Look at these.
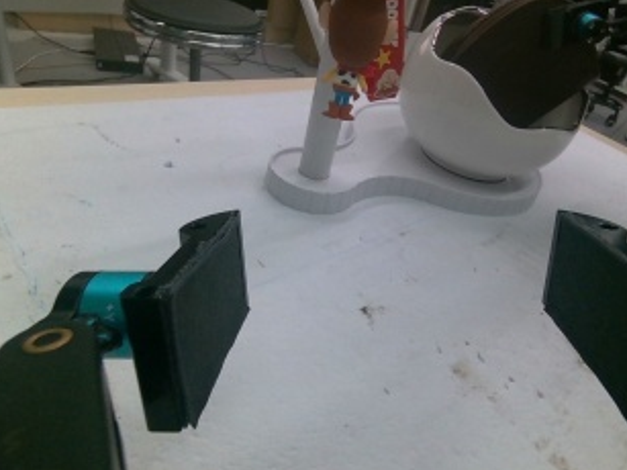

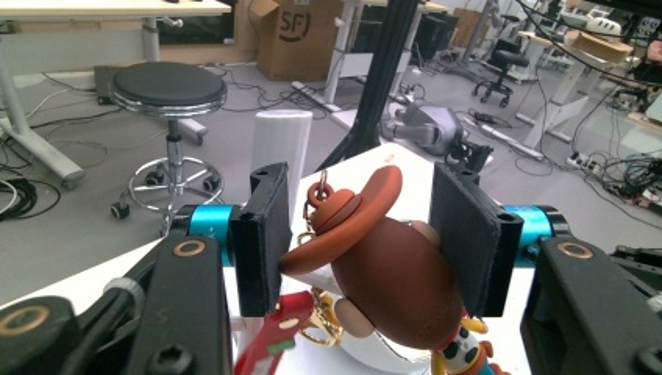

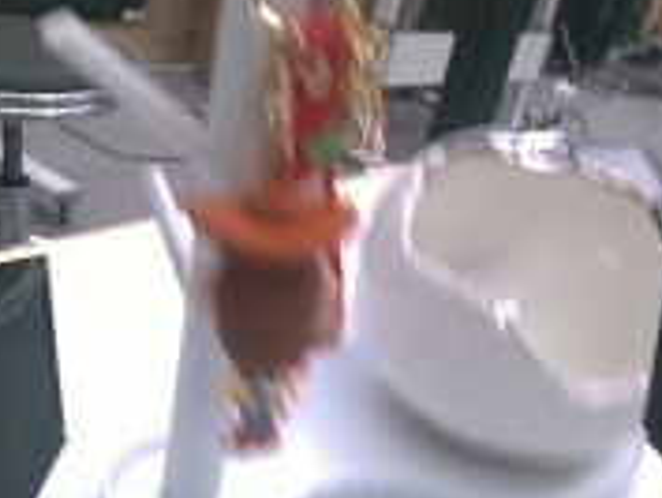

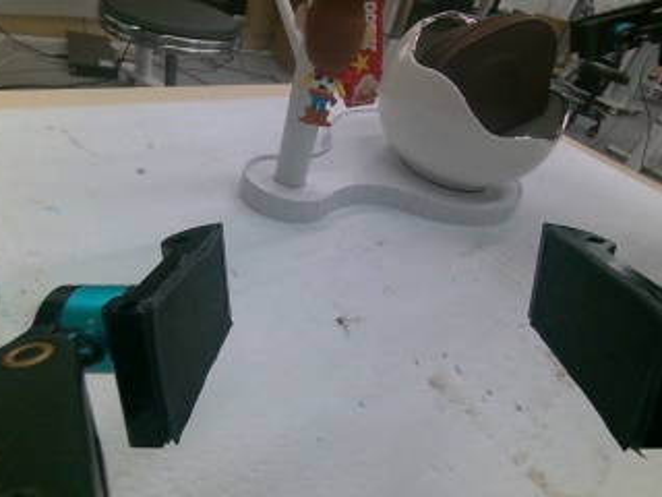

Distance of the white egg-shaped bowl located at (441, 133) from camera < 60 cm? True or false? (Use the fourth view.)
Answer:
true
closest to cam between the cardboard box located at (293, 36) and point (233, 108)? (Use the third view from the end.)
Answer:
Point (233, 108), by the look of it.
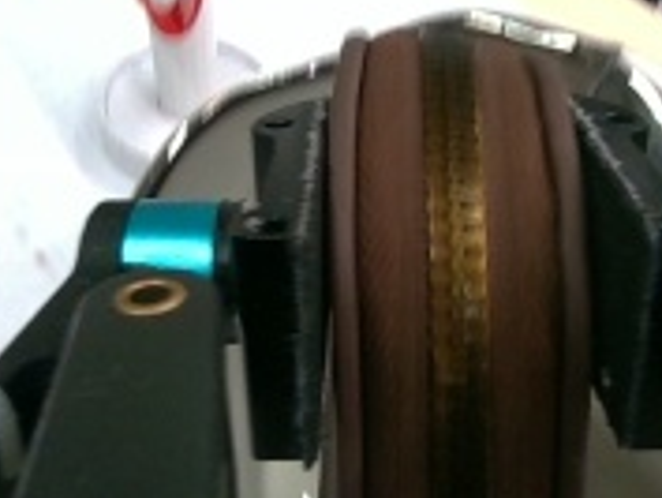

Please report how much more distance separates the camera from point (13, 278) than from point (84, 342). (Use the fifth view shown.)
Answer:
Estimated 16.9 cm.
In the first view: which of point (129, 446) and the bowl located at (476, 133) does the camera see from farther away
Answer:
I'd go with the bowl located at (476, 133).
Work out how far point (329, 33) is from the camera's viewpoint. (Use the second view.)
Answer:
I'd say 245.6 cm.
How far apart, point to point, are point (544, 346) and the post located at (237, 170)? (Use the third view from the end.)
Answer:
~21.5 cm
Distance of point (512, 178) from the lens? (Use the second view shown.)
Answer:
Maybe 206.3 cm.
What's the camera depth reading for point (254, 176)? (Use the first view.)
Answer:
Its depth is about 29.4 cm.
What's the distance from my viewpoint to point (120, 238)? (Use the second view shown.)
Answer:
Roughly 113.2 cm from the viewpoint.
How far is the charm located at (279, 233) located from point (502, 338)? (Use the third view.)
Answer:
My estimate is 10.8 cm.
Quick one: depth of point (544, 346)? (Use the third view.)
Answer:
It's about 36.3 cm away.
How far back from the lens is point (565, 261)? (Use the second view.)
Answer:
Roughly 6.6 cm.
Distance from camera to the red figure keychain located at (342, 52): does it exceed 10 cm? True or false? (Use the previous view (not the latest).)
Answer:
true
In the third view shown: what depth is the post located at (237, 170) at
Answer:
19.4 cm.
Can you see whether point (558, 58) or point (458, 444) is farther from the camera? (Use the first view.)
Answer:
Looks like point (558, 58).
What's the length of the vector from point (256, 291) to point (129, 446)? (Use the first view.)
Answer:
8.3 cm
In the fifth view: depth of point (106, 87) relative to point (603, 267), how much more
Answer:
I'd say 17.7 cm.
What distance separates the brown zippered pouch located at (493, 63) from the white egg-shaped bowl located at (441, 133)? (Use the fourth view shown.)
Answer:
6.3 cm or so.
